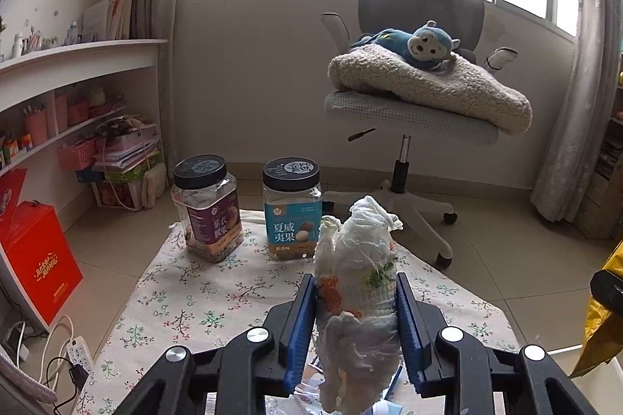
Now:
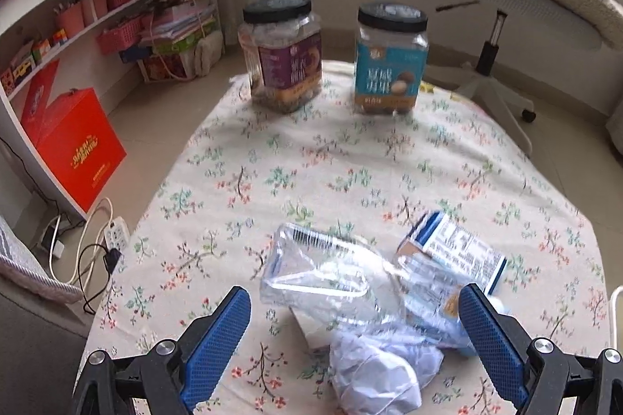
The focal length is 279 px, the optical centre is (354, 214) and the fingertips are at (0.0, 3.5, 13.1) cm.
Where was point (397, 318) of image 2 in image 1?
out of view
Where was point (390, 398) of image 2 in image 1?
out of view
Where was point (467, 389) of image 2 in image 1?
out of view
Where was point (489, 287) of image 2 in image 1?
[386, 392]
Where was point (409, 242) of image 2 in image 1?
[311, 366]
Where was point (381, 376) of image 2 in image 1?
out of view
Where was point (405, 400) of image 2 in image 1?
out of view
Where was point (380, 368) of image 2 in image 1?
out of view
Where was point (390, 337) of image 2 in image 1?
out of view
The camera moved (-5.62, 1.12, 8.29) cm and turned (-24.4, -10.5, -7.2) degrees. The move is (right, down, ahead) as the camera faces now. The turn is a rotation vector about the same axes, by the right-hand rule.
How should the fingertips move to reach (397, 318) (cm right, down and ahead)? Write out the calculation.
In image 1: out of view, so can't triangulate
Depth ~ 20.3 cm
Right of the camera ~ 3.3 cm
Down from the camera ~ 8.1 cm
Offset = (right, down, depth) - fingertips = (3.3, 8.1, 20.3) - (0.0, 3.5, 13.1) = (3.3, 4.6, 7.2) cm
Would closing now pinch that exact spot? no
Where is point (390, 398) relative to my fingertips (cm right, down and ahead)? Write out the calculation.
In image 1: out of view, so can't triangulate
Depth ~ 14.4 cm
Right of the camera ~ 2.2 cm
Down from the camera ~ 11.4 cm
Offset = (right, down, depth) - fingertips = (2.2, 11.4, 14.4) - (0.0, 3.5, 13.1) = (2.2, 7.9, 1.3) cm
Would closing now pinch that exact spot? no
